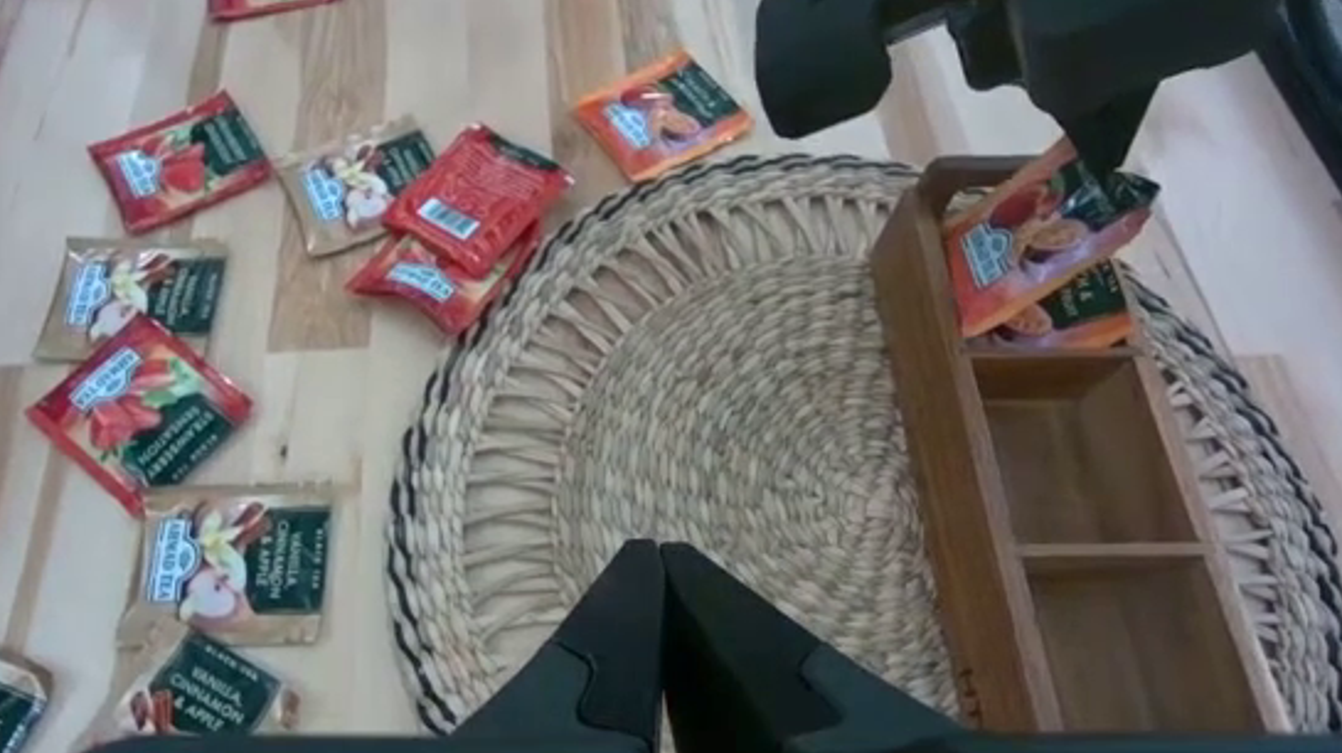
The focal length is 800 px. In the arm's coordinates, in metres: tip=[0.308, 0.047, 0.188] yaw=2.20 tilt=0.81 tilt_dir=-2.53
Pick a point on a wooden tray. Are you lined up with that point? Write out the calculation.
Wooden tray: pixel (1072, 451)
Where the gripper would land if lowered vertically: (601, 724)
Error right in the picture ≈ 0.195 m
Error up in the picture ≈ 0.104 m
Picture right, in the arm's axes = (cos(yaw), sin(yaw)) = (cos(2.20), sin(2.20)) = (-0.589, 0.808)
Picture up, in the arm's axes = (-sin(yaw), cos(yaw)) = (-0.808, -0.589)
Move = error right × picture right + error up × picture up = 0.195 × (-0.589, 0.808) + 0.104 × (-0.808, -0.589) = (-0.199, 0.096) m
New position = tip + move = (0.308, 0.047) + (-0.199, 0.096) = (0.109, 0.143) m
Length of the move = √((-0.199)² + 0.096²) = 0.221 m
Lined up (within 0.02 m)? 0.221 ≥ 0.02, so no
